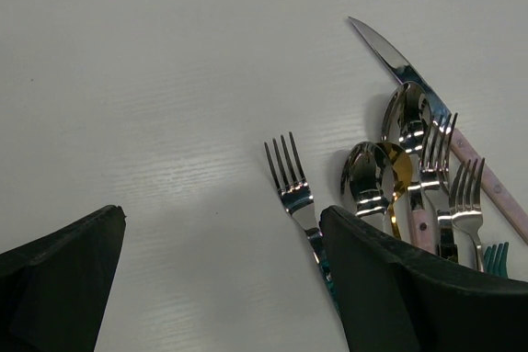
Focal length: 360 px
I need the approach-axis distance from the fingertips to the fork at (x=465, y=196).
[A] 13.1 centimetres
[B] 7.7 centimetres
B

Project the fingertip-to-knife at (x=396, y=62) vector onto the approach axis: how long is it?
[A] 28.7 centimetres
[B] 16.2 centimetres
B

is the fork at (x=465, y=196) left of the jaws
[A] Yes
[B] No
B

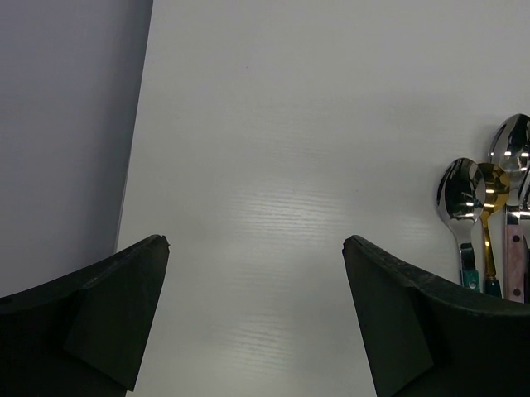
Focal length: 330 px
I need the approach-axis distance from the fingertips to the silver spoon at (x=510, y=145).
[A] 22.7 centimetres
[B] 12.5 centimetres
B

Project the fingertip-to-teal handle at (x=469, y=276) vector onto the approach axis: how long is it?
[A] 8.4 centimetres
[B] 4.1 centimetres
B

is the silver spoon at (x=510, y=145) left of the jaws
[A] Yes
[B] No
B

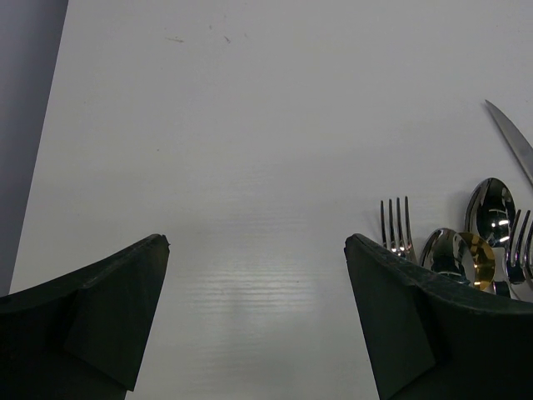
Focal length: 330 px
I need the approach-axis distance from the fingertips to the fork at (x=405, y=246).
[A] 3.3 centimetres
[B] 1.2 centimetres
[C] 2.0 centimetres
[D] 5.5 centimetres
D

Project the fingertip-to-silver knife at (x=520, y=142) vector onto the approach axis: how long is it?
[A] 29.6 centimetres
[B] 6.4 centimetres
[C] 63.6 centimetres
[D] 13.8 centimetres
D

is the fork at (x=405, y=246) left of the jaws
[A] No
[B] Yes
A

